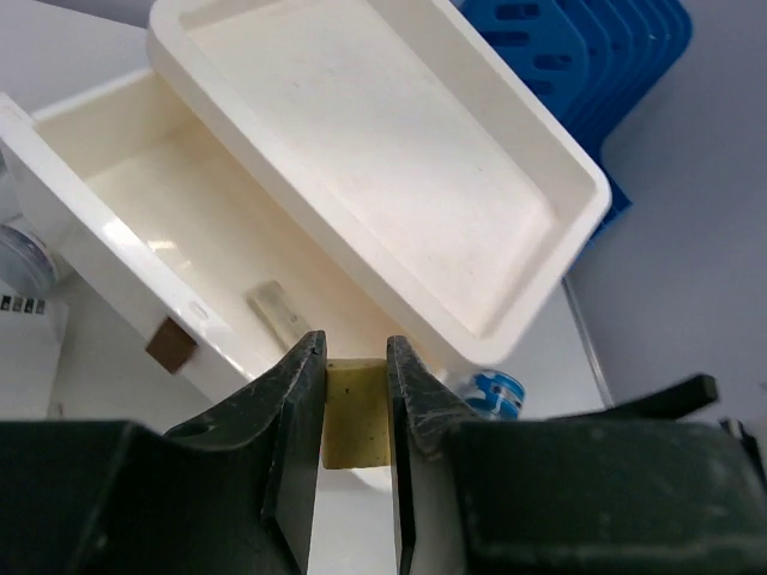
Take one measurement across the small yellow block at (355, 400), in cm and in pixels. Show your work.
Physical size ≈ 3.2 cm
Opposite edges: (355, 359), (355, 467)
Size in pixels = 467 - 359 = 108 px
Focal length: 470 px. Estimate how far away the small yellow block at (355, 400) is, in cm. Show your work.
Depth = focal length · physical size / size in pixels = 470 · 3.2 / 108 = 13.9 cm
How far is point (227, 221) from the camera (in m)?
0.31
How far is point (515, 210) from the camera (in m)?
0.34
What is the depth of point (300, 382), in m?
0.10
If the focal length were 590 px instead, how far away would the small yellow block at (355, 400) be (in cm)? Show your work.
Depth = focal length · physical size / size in pixels = 590 · 3.2 / 108 = 17.5 cm
